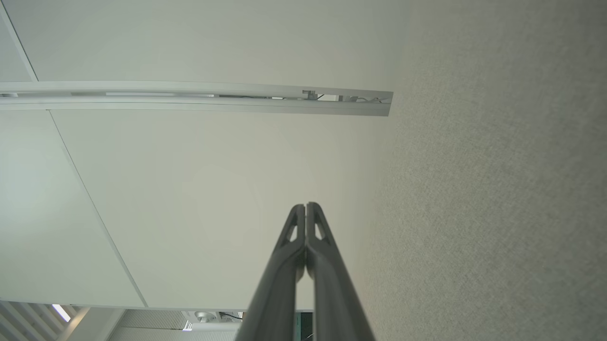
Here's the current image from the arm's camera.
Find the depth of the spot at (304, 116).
It's 0.652 meters away.

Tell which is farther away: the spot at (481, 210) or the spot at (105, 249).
My answer is the spot at (105, 249).

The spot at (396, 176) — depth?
Around 0.342 meters.

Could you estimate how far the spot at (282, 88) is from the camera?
The spot at (282, 88) sits about 0.631 meters away.

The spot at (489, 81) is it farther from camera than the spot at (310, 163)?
no

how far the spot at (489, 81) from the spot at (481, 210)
About 0.092 meters apart.

